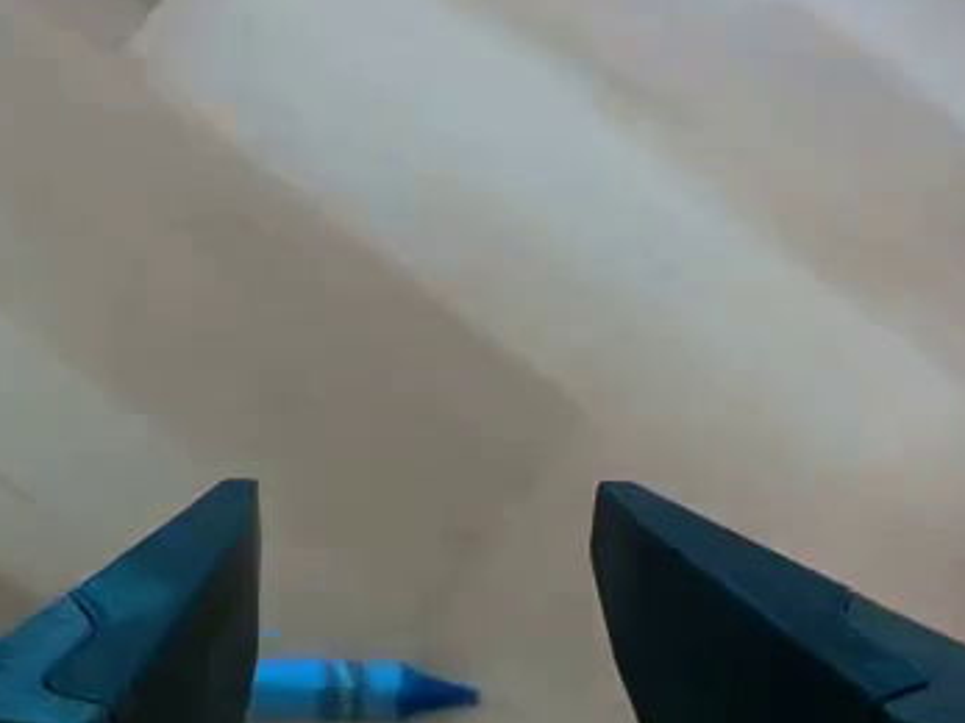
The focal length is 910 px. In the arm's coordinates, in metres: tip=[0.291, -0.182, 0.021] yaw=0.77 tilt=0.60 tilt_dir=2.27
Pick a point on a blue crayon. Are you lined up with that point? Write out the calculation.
Blue crayon: at (326, 691)
Where the gripper would land if lowered straight down: (423, 549)
Error right in the image ~ -0.015 m
Error up in the image ~ -0.020 m
Image right, in the arm's axes = (cos(yaw), sin(yaw)) = (cos(0.77), sin(0.77)) = (0.718, 0.696)
Image up, in the arm's axes = (-sin(yaw), cos(yaw)) = (-0.696, 0.718)
Move = error right * image right + error up * image up = -0.015 * (0.718, 0.696) + (-0.020) * (-0.696, 0.718) = (0.003, -0.025) m
Goal = tip + move = (0.291, -0.182) + (0.003, -0.025) = (0.294, -0.207) m
Length of the move = sqrt(0.003**2 + (-0.025)**2) = 0.025 m
Lined up (within 0.02 m)? 0.025 >= 0.02, so no
